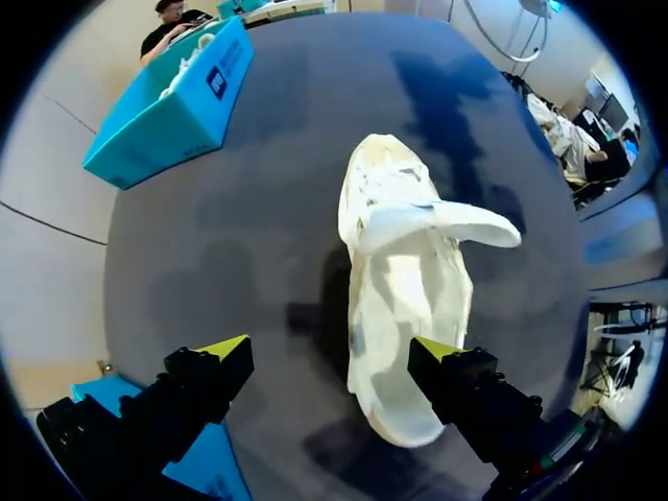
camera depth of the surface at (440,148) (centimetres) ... 25.7
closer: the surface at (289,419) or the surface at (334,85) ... surface at (289,419)
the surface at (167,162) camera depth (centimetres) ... 28.6
